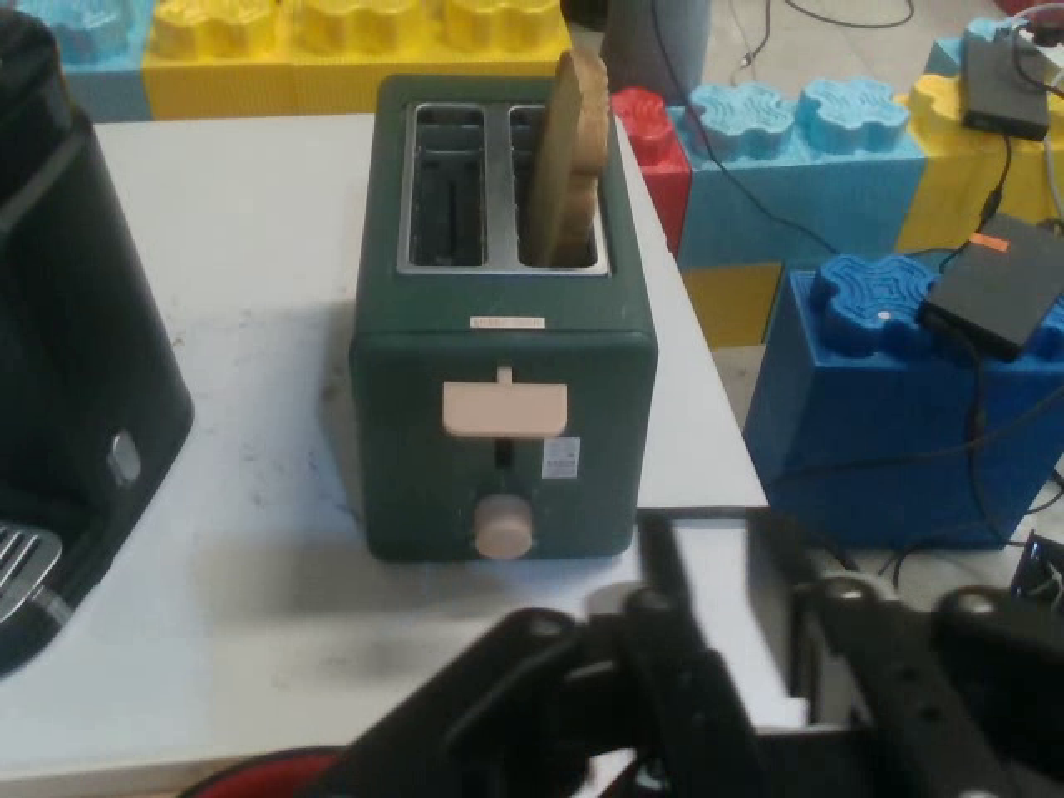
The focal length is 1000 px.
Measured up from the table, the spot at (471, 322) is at 15.8 cm.
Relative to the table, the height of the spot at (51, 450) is 6.9 cm.
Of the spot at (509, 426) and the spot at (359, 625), the spot at (509, 426) is higher.
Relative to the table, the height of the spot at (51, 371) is 11.5 cm.
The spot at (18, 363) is 12.7 cm above the table.
